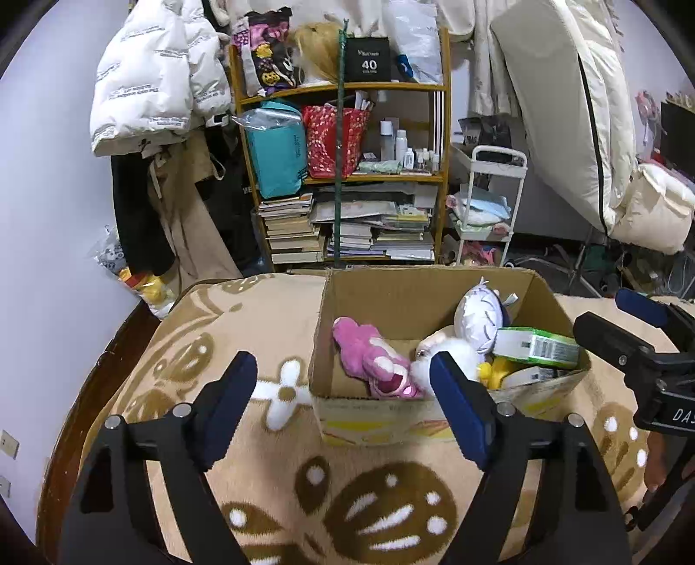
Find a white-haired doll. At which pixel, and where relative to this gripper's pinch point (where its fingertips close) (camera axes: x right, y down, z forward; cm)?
[478, 311], offset (12.3, -1.0, 9.1)

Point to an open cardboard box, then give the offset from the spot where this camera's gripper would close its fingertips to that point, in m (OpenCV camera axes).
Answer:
[382, 285], offset (0.041, -0.033, 0.151)

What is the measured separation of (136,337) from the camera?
0.918 metres

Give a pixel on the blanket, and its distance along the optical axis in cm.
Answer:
(269, 439), 23.5 cm

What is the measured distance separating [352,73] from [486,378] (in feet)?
2.864

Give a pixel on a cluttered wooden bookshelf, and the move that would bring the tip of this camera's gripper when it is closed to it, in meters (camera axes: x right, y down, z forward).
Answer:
[342, 174], offset (-0.003, -0.403, 0.724)

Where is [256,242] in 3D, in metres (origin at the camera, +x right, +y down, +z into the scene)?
(-0.368, -0.172, 1.076)

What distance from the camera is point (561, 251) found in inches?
39.24

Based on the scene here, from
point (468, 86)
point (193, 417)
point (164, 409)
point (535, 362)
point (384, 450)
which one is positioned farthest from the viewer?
point (468, 86)

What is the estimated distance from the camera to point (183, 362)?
31.7 centimetres

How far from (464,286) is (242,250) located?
39.65 inches

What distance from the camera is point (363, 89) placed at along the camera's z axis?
0.704m

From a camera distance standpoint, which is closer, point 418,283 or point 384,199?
point 418,283

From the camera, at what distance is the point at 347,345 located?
0.859 feet

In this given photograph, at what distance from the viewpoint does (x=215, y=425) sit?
6.6 centimetres

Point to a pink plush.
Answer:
[369,357]

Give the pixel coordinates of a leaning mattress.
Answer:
[565,109]

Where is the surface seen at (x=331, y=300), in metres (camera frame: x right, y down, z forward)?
(-0.013, 0.017, 0.270)

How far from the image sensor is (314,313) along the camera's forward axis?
1.268 feet

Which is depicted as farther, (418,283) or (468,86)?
(468,86)

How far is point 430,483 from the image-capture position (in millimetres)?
191

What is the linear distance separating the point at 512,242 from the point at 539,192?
320 mm

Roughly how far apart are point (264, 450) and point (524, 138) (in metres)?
1.339
